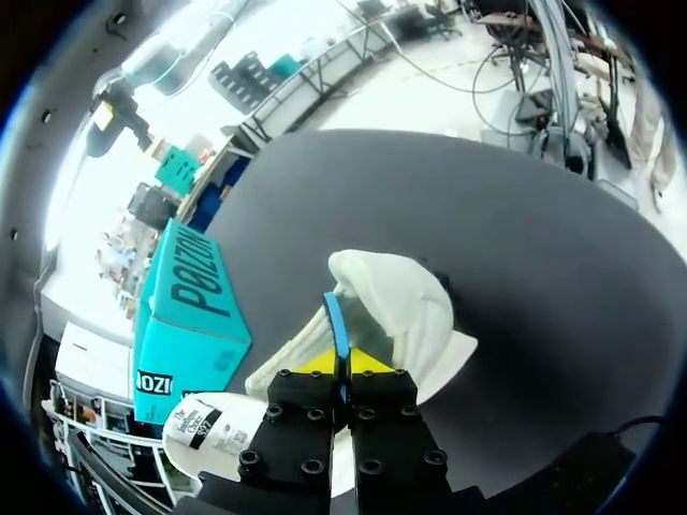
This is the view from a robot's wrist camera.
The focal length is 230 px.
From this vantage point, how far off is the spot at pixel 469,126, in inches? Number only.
45.7
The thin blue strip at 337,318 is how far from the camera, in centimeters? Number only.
11.4
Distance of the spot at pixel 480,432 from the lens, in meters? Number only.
0.114
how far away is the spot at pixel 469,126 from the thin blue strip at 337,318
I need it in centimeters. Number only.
165.7
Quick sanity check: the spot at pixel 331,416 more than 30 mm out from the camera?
yes
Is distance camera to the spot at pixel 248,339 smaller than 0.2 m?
no
